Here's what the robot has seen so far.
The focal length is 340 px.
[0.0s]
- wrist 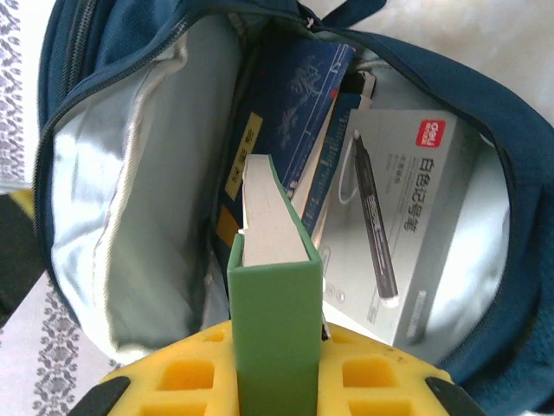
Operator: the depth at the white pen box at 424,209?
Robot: About 0.200 metres.
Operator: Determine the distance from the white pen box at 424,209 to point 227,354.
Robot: The distance is about 0.164 metres.
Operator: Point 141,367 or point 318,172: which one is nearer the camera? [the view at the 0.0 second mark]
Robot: It's point 141,367.
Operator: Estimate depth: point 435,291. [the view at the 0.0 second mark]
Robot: About 0.227 metres from the camera.
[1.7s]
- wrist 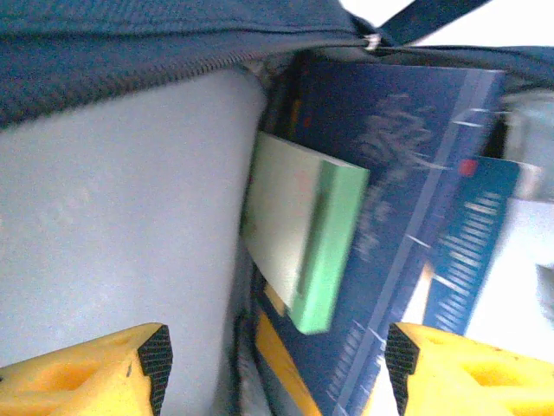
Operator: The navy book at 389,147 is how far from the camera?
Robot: Somewhere near 0.162 metres.
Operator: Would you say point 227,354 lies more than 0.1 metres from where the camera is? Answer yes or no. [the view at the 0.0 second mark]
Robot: no
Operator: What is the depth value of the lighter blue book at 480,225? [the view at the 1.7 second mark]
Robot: That's 0.142 metres.
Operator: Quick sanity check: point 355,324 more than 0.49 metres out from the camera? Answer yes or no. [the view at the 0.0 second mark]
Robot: no
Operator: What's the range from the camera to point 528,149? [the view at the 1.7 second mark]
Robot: Maybe 0.146 metres.
